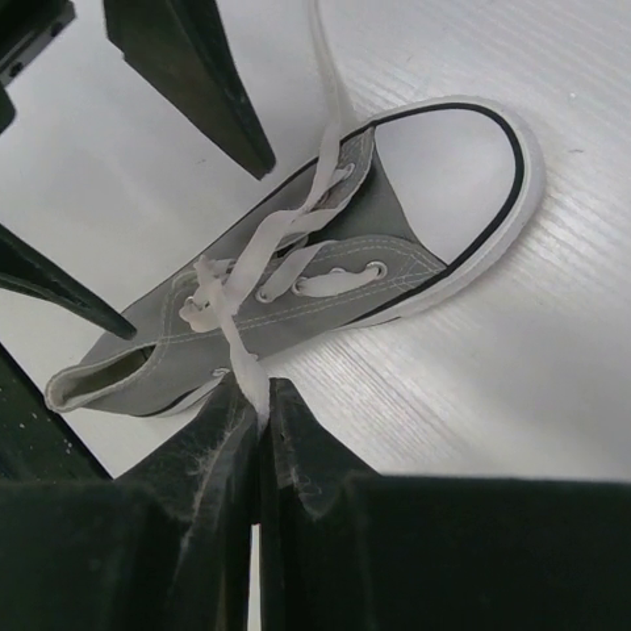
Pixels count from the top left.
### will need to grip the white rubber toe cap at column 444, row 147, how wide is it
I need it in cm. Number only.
4.7

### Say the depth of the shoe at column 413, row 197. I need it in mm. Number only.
233

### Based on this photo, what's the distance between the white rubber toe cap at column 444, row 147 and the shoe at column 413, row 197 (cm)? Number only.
2.4

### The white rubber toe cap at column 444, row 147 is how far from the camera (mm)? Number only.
230

